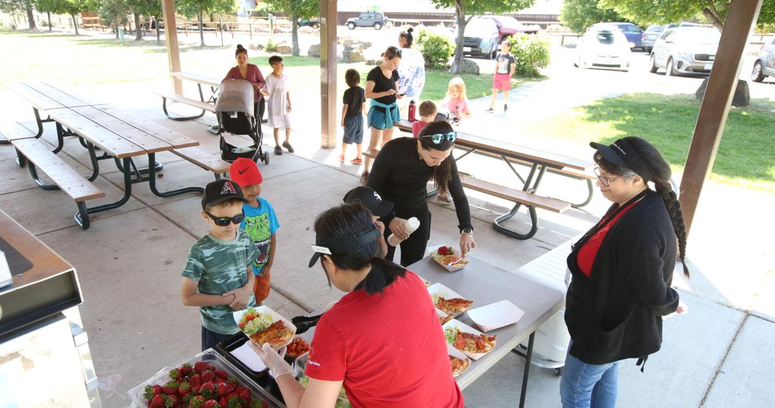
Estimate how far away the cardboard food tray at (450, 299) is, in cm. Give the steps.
Endpoints: (427, 287), (468, 309)
Physical size ≈ 26.0 cm
Size in the image = √((468 − 427)² + (309 − 287)²) = 47 px
Focal length ≈ 500 px
Depth = focal length × physical size / size in the image = 500 × 26.0 / 47 = 276.6 cm
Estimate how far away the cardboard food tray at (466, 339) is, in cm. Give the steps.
Endpoints: (442, 325), (494, 347)
Physical size ≈ 28.2 cm
Size in the image = √((494 − 442)² + (347 − 325)²) = 56 px
Depth = focal length × physical size / size in the image = 500 × 28.2 / 56 = 251.8 cm
